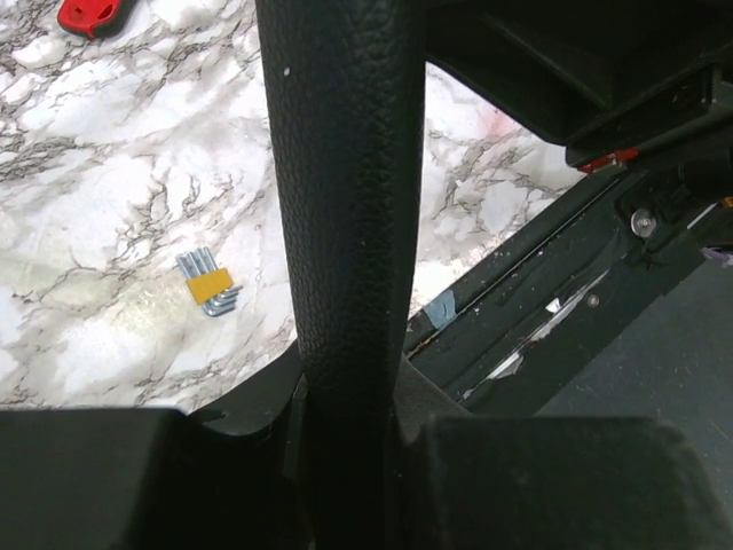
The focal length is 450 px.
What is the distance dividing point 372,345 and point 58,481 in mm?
48

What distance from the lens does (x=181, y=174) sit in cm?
38.4

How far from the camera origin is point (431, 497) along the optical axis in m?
0.031

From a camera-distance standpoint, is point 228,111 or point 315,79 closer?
point 315,79

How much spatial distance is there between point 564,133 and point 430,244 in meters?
0.274

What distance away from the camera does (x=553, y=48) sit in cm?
12.7

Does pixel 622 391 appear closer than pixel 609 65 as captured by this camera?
No

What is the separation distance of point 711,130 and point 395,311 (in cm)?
11.2

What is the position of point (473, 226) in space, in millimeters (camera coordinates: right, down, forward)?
(100, -52, 433)

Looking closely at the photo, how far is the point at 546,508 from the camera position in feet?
0.100

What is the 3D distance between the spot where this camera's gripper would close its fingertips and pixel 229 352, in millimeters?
272

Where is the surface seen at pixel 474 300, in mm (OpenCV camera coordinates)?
(102, 20, 436)

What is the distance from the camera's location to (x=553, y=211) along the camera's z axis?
451 mm

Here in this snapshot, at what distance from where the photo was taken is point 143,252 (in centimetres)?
37.8

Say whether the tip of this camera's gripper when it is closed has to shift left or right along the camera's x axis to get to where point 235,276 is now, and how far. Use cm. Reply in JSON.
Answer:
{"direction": "left", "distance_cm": 11.1}

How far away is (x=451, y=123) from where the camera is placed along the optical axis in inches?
16.90

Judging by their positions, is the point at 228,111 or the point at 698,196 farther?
the point at 698,196

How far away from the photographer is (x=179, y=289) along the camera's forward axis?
1.256 feet

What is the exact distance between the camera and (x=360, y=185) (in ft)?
0.191

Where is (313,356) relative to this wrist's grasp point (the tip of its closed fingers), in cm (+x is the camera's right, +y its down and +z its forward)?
(-0.4, -0.5, -6.9)

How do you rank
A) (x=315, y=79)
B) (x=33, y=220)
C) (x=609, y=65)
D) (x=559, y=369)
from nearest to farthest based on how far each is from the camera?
1. (x=315, y=79)
2. (x=609, y=65)
3. (x=33, y=220)
4. (x=559, y=369)

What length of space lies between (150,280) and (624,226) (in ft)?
1.517

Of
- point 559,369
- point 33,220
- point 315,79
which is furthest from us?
point 559,369

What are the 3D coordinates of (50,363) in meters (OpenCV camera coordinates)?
(-0.262, 0.068, 0.364)

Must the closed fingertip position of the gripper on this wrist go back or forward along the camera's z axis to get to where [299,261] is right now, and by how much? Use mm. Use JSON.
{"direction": "back", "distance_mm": 79}

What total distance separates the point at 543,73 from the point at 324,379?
127 mm

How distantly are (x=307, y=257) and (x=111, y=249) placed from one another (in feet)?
1.214
